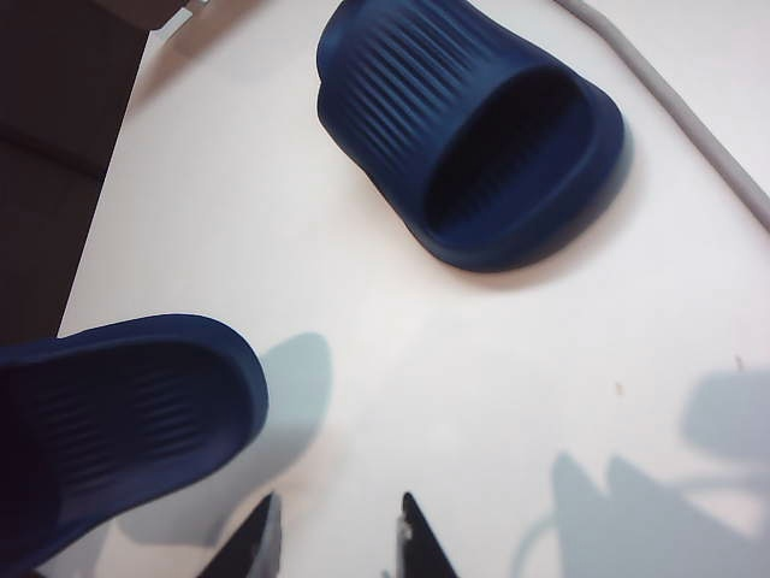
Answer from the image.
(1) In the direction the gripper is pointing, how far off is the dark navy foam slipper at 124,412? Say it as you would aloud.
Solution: one hundred twenty-one millimetres
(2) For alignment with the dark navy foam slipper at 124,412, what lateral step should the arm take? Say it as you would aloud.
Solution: left: one hundred seventeen millimetres
